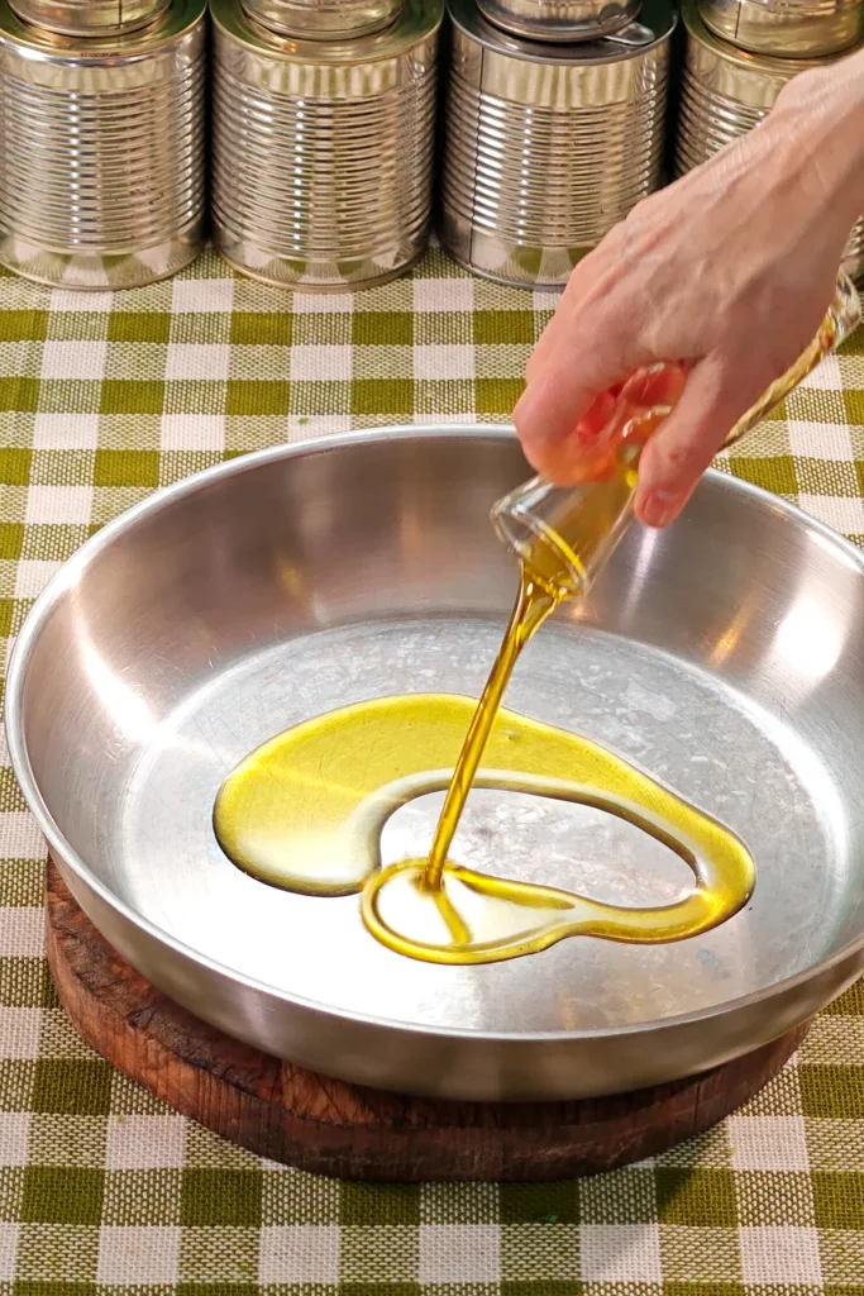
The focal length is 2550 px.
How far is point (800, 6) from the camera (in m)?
1.099
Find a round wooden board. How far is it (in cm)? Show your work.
Position in the image: (357, 1111)
Edge pixels: (61, 1003), (698, 1132)
Size in the image = sqrt((698 - 61)**2 + (1132 - 1003)**2) = 650 px
Real size ~ 20.5 cm
Distance = focal length * real size / size in the image = 2550 * 20.5 / 650 = 80.4 cm
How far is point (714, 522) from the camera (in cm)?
95.5
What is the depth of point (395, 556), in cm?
98.1
